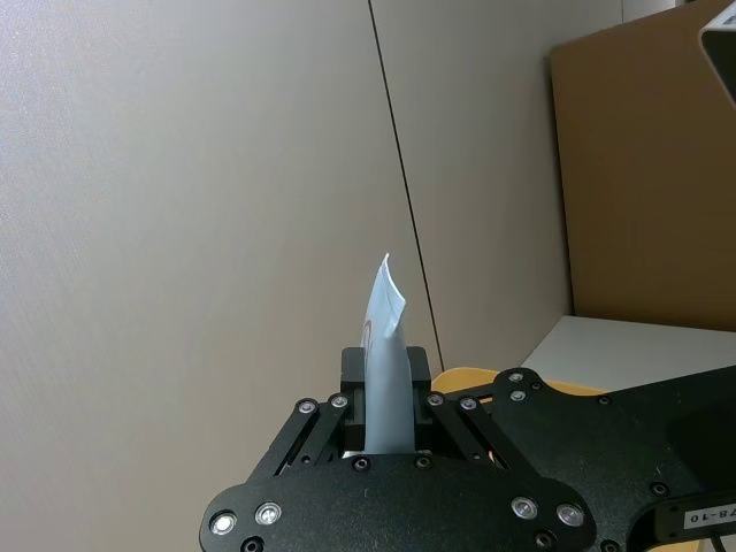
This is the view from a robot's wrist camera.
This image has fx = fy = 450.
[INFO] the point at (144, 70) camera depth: 31.7 cm
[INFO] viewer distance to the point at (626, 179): 77.9 cm
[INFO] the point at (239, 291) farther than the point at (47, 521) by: 9.2 cm
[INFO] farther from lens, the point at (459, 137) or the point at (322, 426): the point at (459, 137)
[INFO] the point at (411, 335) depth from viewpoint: 56.7 cm
